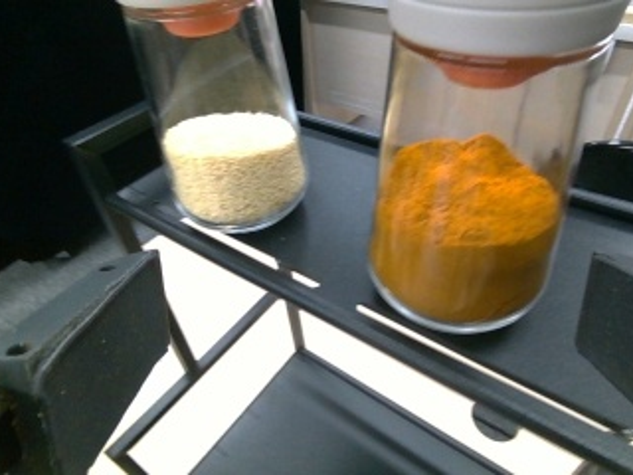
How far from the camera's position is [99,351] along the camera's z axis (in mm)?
70

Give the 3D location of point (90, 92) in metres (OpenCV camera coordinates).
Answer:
(-0.653, -0.420, 1.258)

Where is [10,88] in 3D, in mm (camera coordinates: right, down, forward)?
(-781, -382, 1120)

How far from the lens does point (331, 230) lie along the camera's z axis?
193 millimetres

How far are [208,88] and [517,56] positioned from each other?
110 millimetres

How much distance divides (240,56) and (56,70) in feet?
4.168

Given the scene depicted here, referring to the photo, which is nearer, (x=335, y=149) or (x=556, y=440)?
(x=556, y=440)

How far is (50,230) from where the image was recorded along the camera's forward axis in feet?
4.469

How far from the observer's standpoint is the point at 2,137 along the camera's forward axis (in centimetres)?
115.6

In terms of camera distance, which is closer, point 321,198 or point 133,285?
point 133,285

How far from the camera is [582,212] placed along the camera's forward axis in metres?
0.188

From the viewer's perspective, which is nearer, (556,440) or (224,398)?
(556,440)

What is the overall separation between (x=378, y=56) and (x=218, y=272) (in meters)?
1.273

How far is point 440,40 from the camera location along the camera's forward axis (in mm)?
104

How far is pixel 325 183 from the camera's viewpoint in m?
0.220

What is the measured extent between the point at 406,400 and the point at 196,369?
0.715ft

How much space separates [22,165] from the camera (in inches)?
48.09

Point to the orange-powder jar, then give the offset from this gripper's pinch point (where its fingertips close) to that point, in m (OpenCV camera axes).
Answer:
[477,216], offset (0.032, -0.012, 0.006)
